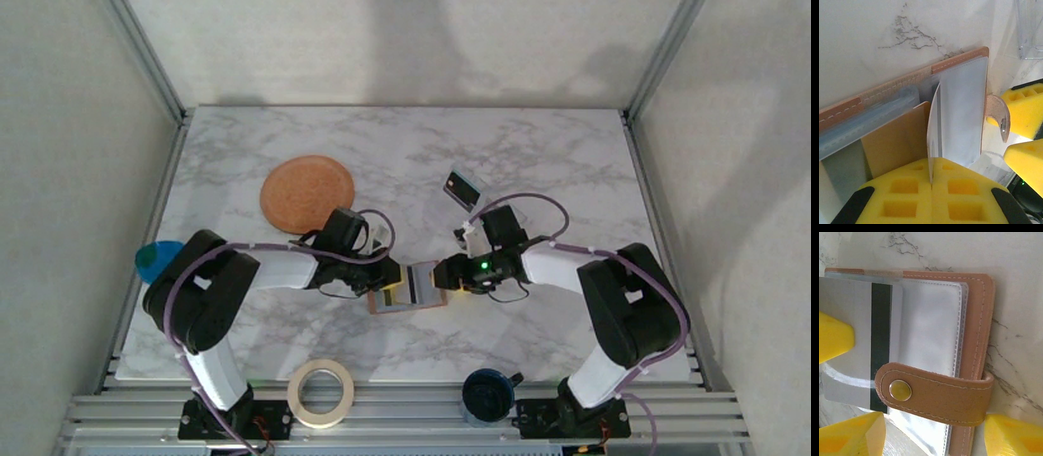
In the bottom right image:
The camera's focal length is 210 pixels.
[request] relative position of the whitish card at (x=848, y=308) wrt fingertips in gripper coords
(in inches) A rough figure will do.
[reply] Estimate: 2 inches left, 1 inch up and 2 inches forward.
